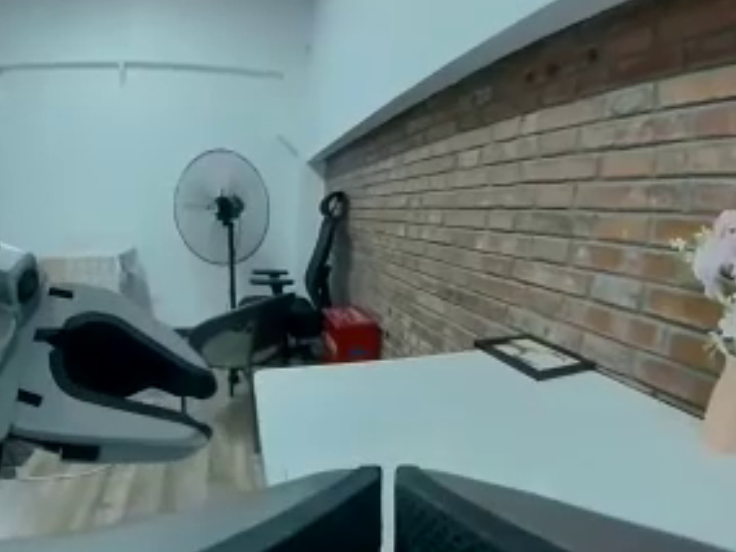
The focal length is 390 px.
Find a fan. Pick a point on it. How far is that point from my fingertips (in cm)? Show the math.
Where the fingertips would meet: pixel (368, 466), depth ≈ 10.7 cm
Fan: pixel (221, 203), depth ≈ 262.6 cm
Forward = object depth − fingertip depth = 262.6 − 10.7 = 251.9 cm
Right of the fingertips ≈ -120.6 cm
Down from the fingertips ≈ -61.0 cm
Total distance = √(forward² + right² + down²) = √(251.9² + (-120.6)² + (-61.0)²) = 285.9 cm
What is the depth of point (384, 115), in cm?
156.0
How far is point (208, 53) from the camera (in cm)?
265.1
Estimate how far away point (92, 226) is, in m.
2.527
